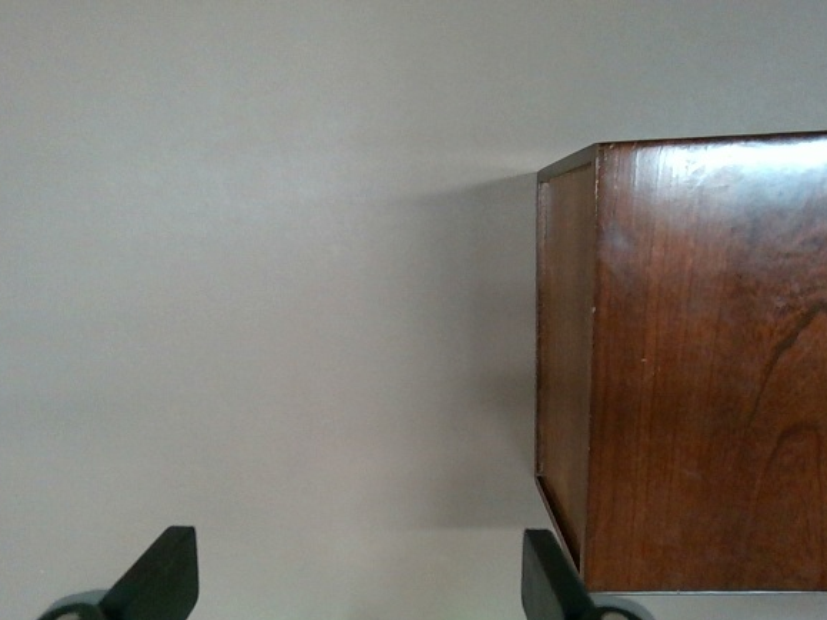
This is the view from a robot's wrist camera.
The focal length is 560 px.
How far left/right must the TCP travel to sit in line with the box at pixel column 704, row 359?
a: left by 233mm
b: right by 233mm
b
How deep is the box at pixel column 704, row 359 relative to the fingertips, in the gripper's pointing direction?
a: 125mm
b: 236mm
b
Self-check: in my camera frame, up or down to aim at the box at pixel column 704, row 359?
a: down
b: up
b
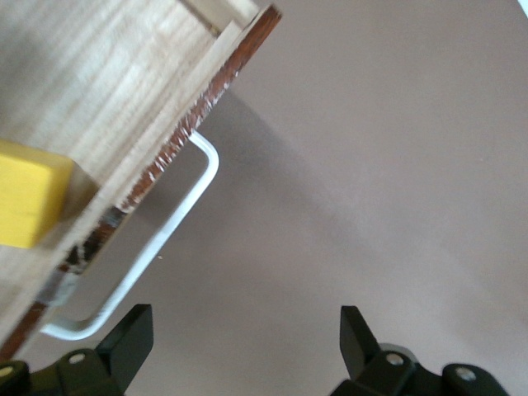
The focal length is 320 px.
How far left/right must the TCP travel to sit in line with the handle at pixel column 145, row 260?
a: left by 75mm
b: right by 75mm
a
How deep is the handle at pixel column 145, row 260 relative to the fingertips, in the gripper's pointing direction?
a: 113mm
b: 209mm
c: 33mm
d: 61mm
d
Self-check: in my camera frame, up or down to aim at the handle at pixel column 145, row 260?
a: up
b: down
a
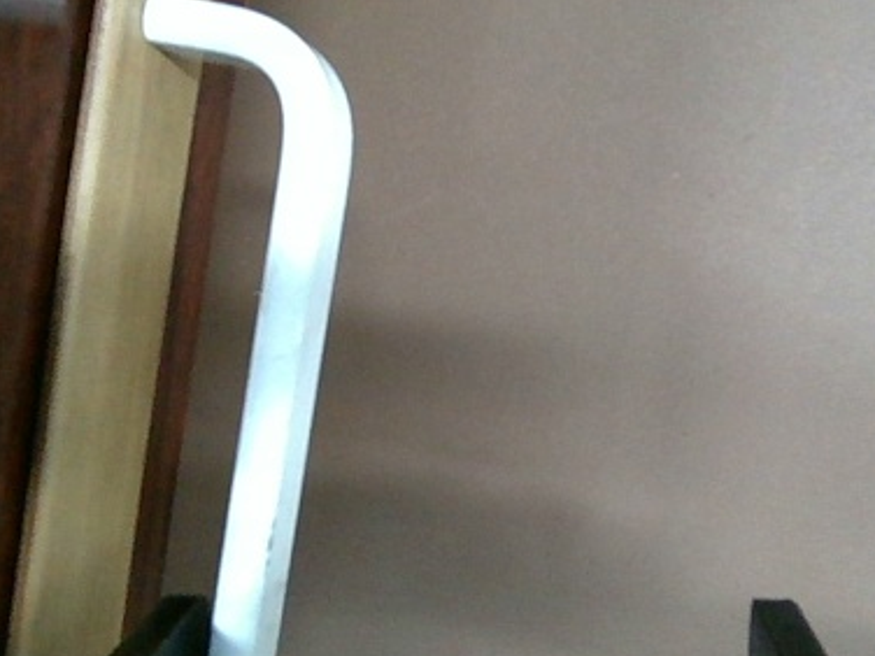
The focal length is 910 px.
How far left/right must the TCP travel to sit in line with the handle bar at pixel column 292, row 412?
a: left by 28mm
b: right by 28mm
a
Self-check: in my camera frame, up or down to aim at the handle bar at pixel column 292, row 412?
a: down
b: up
b
